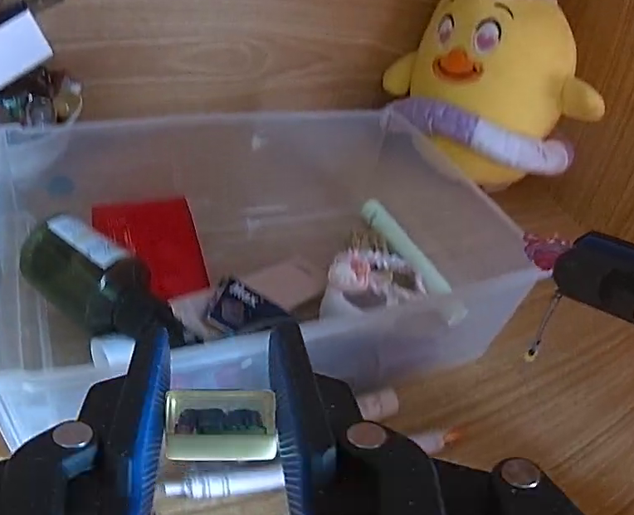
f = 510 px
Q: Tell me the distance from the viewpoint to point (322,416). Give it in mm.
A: 88
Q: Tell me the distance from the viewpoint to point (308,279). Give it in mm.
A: 300
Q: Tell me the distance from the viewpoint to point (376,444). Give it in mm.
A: 81
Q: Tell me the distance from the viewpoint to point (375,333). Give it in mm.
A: 201
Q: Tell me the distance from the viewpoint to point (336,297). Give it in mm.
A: 264
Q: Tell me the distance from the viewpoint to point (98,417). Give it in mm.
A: 83
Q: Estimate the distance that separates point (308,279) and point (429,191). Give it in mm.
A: 97
